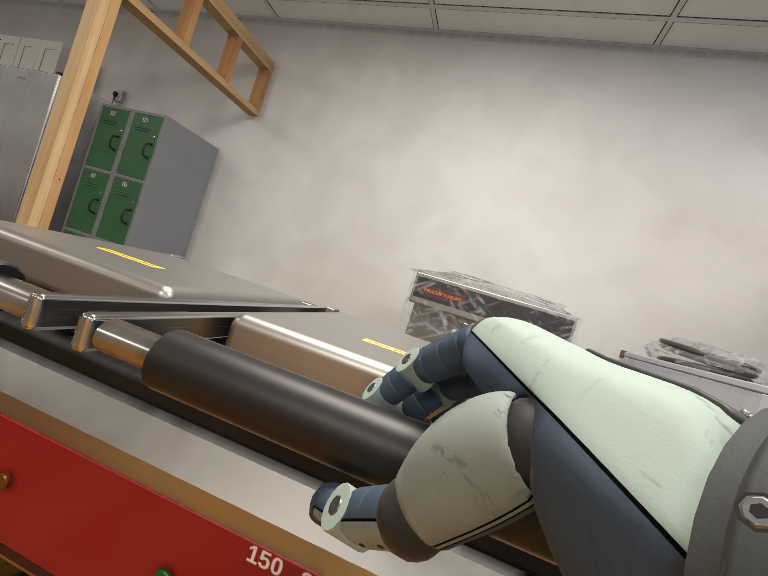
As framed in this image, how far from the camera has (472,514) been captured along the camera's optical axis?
0.241ft

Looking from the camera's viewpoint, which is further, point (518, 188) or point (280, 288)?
point (280, 288)

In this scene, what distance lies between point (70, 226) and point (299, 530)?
10.008 feet

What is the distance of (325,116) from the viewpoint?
2.431 meters

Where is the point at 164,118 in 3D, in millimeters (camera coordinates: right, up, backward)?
(-1377, 1063, -2232)

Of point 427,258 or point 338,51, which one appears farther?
point 338,51

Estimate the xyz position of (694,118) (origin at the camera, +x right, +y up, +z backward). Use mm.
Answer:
(1588, 867, -1820)

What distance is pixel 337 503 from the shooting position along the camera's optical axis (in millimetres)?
108

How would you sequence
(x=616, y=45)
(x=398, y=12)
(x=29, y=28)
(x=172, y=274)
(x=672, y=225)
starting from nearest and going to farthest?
(x=172, y=274) < (x=672, y=225) < (x=616, y=45) < (x=398, y=12) < (x=29, y=28)

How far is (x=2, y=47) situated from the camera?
3.040 m

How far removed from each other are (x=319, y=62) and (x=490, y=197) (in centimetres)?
155.6

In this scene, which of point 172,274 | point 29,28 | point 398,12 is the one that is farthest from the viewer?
point 29,28

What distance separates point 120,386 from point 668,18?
2549 mm

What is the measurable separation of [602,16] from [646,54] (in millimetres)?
336

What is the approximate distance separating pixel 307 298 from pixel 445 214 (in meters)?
1.030

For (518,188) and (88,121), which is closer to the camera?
(518,188)

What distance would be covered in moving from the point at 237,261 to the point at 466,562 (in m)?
2.598

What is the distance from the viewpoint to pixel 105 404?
0.723 ft

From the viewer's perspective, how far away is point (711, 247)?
1747mm

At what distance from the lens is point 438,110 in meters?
2.208

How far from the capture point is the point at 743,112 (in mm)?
1764

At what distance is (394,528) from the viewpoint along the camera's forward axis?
0.275 feet

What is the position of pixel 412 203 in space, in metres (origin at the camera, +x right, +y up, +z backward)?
(0.176, 0.522, -2.198)
